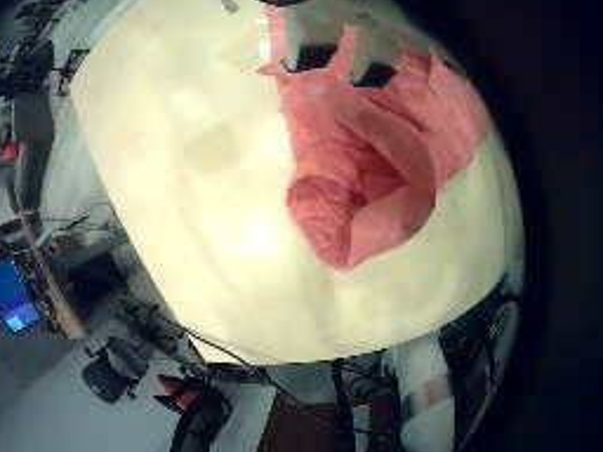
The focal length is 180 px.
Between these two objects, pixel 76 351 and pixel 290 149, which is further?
pixel 76 351

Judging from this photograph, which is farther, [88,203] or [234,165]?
[88,203]

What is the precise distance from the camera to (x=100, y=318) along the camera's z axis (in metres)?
0.824

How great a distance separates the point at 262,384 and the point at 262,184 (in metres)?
1.807

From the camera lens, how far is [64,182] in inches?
30.57

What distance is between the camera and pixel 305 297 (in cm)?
23.1

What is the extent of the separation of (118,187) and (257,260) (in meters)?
0.267

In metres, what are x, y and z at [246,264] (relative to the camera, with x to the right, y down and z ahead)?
(-0.069, 0.050, 0.219)

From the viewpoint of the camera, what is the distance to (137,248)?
0.695ft

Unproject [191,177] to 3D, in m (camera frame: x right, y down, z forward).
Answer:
(-0.129, -0.067, 0.190)

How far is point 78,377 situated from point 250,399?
5.805ft

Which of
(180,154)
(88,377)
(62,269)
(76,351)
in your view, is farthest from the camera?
(76,351)

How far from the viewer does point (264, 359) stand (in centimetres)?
26.5

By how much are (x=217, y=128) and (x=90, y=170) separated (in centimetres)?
190.9

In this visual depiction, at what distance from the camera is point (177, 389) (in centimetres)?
61.4

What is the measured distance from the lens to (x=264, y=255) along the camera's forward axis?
0.710 ft

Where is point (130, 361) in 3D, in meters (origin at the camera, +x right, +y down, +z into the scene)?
(-1.324, 1.201, 0.715)

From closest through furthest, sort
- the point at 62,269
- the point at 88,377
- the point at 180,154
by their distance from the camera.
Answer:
the point at 180,154 → the point at 62,269 → the point at 88,377

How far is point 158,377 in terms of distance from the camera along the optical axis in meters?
0.705

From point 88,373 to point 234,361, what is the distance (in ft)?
5.673

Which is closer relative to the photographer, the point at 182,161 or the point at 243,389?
the point at 182,161

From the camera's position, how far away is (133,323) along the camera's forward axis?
1106 millimetres

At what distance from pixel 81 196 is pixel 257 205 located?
2.239 metres
